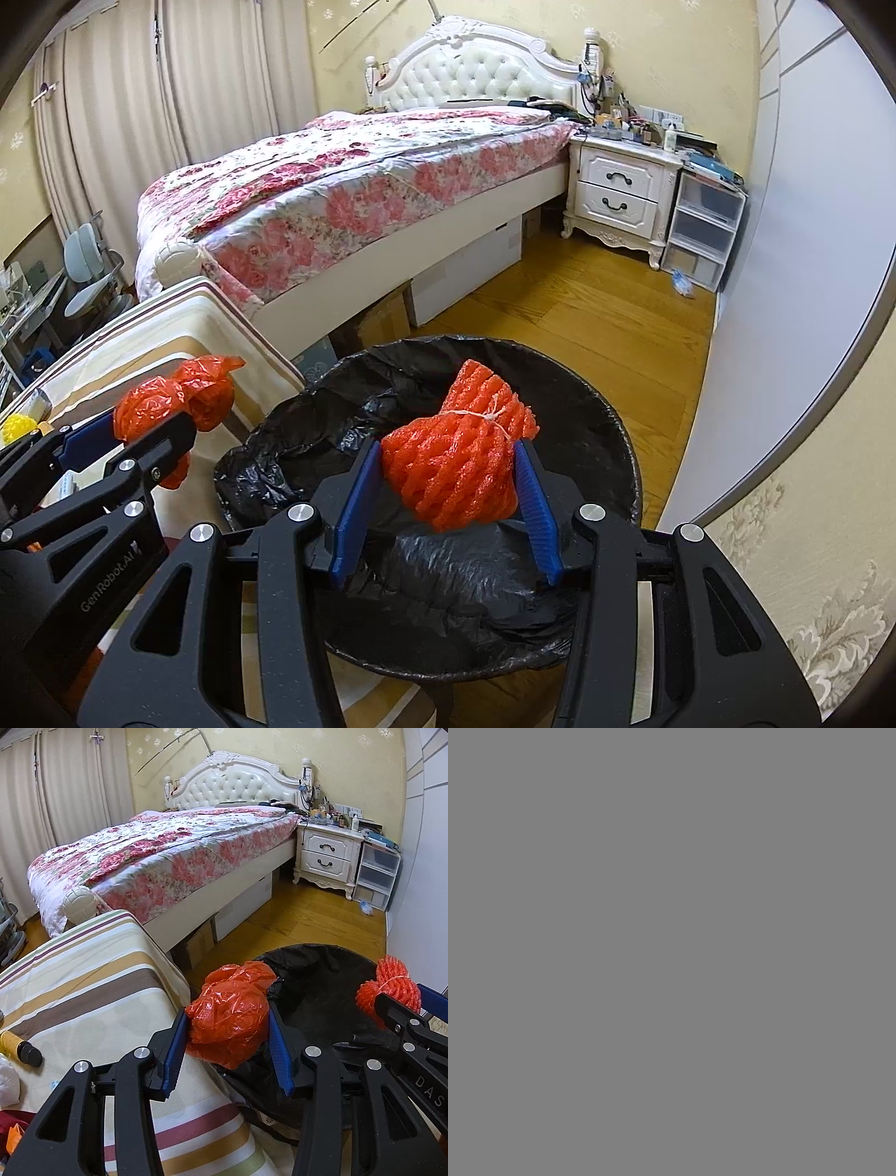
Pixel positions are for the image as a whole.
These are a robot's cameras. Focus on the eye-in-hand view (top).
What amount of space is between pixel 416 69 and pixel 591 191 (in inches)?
63.46

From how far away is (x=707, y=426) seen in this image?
0.65 meters

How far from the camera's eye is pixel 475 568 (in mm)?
262

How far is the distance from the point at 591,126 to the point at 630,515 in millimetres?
1830

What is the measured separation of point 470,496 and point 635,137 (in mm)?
1838

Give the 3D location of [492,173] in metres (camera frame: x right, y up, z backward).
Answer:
(0.146, 0.629, -1.035)

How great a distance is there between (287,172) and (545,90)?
1.63 metres

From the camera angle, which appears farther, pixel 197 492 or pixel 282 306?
pixel 282 306

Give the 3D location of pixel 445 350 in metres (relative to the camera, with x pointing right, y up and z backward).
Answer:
(-0.003, 0.010, -0.303)

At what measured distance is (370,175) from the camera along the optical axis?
0.71 metres

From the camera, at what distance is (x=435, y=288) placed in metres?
1.15

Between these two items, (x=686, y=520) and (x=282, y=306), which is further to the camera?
(x=282, y=306)

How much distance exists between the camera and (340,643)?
136mm

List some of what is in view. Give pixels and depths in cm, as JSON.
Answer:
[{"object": "black plastic bag", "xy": [605, 426], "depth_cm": 23.2}]

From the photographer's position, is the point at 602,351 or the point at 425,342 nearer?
the point at 425,342

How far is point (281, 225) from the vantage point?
0.60 meters

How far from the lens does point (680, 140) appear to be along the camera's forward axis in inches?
44.04

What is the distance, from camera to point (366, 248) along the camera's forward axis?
805 mm
